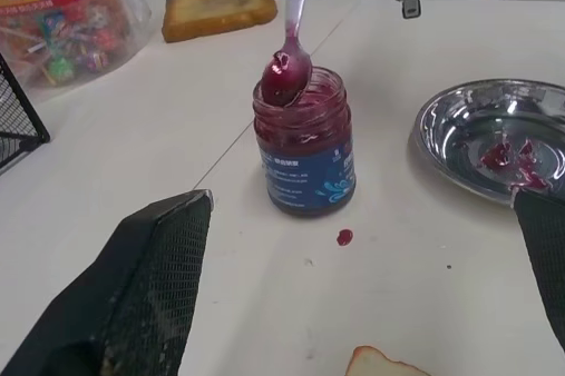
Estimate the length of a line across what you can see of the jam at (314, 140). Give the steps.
True size: about 5.4 cm
Opposite edges: (260, 153), (351, 133)
Size in the image = sqrt((351 - 260)^2 + (153 - 133)^2) = 93 px
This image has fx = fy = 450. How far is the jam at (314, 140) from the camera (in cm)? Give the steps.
Depth = focal length * true size / size in the image = 450 * 5.4 / 93 = 26.1 cm
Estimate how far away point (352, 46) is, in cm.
48.6
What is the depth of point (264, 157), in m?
0.265
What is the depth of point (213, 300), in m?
0.240
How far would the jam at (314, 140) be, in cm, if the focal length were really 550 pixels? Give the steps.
Depth = focal length * true size / size in the image = 550 * 5.4 / 93 = 31.9 cm
